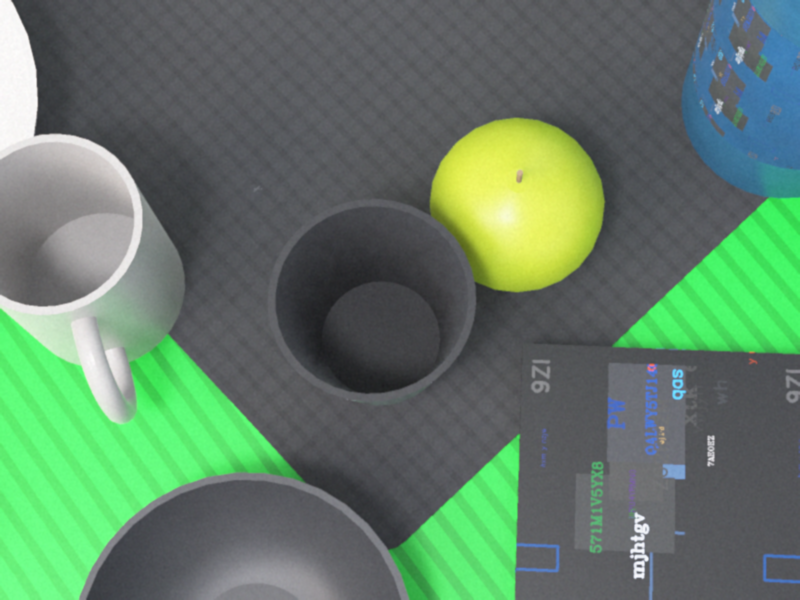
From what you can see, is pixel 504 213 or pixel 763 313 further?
pixel 763 313

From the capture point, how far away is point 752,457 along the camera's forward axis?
69.1cm

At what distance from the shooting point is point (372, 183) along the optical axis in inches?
29.11

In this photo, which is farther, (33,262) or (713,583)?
(33,262)

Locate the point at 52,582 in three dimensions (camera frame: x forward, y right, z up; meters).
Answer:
(0.704, -0.147, -0.120)

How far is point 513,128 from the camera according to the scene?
681mm

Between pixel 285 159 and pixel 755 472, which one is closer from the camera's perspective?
pixel 755 472

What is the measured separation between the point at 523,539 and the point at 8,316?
24.7 cm

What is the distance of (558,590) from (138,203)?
232 mm

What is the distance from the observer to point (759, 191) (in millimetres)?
726

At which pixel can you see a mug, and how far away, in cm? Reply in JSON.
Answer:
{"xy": [76, 253], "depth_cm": 73.3}

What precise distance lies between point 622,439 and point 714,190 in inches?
4.80

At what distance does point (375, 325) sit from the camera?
72.0cm

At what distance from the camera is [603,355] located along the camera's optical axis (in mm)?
704

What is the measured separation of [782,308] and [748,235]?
3.6cm

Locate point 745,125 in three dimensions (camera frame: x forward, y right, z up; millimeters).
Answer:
(669, 139, 70)

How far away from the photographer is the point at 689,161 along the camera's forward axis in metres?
0.736

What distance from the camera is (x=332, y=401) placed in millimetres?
716
